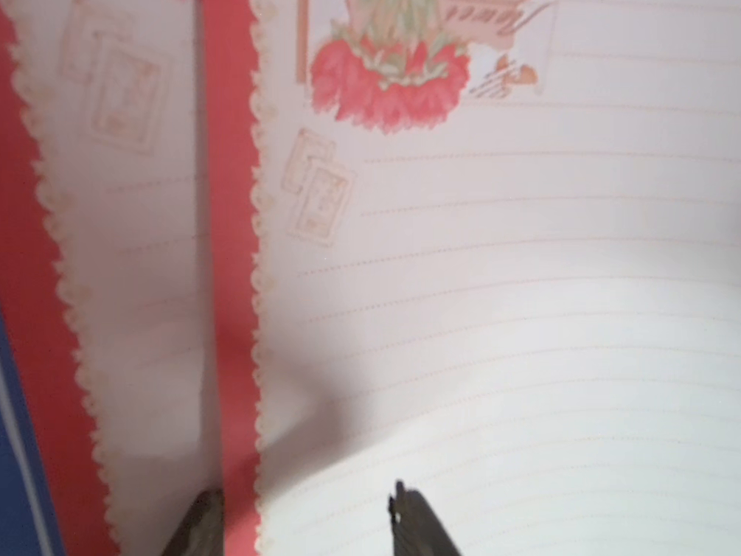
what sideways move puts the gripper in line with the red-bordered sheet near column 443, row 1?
Should be 2.2 centimeters to the right.
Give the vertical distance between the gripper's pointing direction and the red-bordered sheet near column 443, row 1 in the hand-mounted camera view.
A correction of 8.4 centimeters up.
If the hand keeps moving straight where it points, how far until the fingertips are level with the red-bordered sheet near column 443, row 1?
Still 2.4 centimeters.
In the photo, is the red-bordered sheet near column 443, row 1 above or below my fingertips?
In the photo, the red-bordered sheet near column 443, row 1 is above the fingertips.
